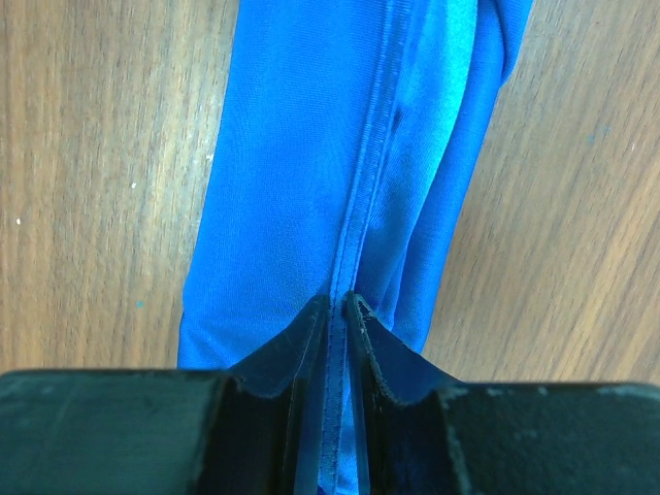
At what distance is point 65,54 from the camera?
132 mm

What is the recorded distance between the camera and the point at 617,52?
0.415ft

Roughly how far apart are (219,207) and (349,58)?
0.06 metres

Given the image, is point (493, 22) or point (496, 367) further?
point (496, 367)

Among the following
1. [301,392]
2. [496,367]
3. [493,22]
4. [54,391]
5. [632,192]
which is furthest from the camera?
[496,367]

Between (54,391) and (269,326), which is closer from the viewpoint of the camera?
(54,391)

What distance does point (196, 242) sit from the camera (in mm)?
150

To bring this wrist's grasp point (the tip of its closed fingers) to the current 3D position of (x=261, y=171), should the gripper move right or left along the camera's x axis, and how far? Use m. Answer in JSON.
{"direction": "left", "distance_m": 0.024}

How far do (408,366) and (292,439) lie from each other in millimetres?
30

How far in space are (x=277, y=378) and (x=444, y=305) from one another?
96 mm

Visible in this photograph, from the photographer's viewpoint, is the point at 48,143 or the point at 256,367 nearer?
the point at 256,367

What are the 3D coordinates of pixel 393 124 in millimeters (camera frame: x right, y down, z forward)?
(17, -40, 126)

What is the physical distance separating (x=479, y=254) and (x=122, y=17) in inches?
5.68

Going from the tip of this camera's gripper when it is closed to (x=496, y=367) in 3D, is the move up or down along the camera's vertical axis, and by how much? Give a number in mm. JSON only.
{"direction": "down", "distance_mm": 28}

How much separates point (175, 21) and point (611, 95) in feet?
0.47

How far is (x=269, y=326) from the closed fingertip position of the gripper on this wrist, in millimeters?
26

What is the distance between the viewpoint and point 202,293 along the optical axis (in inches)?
5.82

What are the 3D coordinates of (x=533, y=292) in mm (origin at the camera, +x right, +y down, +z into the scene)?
(73, 14, 152)

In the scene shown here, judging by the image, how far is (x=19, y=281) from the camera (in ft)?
0.52

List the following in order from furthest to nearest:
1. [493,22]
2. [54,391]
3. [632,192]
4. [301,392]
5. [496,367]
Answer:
[496,367] → [632,192] → [493,22] → [301,392] → [54,391]

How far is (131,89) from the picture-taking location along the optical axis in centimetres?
13.5

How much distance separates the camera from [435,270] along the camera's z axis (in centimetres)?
14.3

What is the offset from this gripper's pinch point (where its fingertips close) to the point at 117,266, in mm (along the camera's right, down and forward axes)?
(-83, -13, 5)

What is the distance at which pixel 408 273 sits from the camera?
0.465 feet

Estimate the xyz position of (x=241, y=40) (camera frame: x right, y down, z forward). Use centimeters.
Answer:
(-3.0, -6.5, 12.3)

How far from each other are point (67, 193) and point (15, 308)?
0.184 ft

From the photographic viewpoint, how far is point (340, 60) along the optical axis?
0.12 metres
